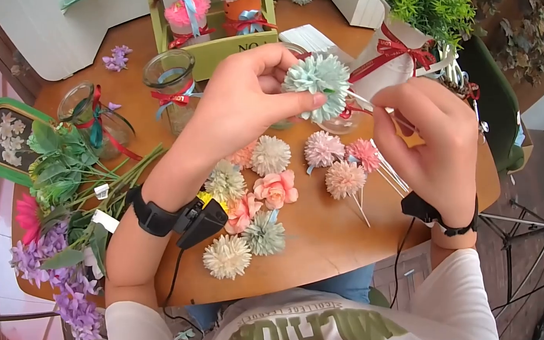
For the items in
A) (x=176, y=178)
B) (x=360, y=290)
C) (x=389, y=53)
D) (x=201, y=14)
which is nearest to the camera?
(x=176, y=178)

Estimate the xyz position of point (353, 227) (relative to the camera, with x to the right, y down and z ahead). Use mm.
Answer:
(134, 93, 365)

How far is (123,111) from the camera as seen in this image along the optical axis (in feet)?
1.367

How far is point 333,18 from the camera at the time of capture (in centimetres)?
57.6

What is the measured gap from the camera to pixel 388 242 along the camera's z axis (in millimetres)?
362

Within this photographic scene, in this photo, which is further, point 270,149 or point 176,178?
point 270,149

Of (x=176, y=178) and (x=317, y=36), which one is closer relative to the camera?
(x=176, y=178)

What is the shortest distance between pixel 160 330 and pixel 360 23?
78.0 centimetres

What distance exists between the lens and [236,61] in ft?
0.563

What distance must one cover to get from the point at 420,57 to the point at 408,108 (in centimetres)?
27.8

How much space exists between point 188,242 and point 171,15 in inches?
12.97

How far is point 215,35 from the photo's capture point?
375 millimetres

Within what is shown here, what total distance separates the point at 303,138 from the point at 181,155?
0.847ft

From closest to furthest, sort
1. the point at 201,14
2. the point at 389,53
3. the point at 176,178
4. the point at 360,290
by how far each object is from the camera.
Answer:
the point at 176,178, the point at 201,14, the point at 389,53, the point at 360,290

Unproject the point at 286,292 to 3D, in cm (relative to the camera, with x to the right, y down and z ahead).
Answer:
(3.0, 25.2, 44.3)

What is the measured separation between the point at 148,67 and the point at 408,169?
0.332m

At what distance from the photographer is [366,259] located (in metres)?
0.346

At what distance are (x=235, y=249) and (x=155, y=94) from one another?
0.240 metres

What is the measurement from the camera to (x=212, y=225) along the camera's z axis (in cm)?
22.7

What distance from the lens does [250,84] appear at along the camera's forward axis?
0.176 metres

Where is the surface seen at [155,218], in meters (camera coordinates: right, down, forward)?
(-0.108, 0.044, 0.199)

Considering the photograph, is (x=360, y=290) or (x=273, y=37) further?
(x=360, y=290)

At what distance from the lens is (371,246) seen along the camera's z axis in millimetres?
357
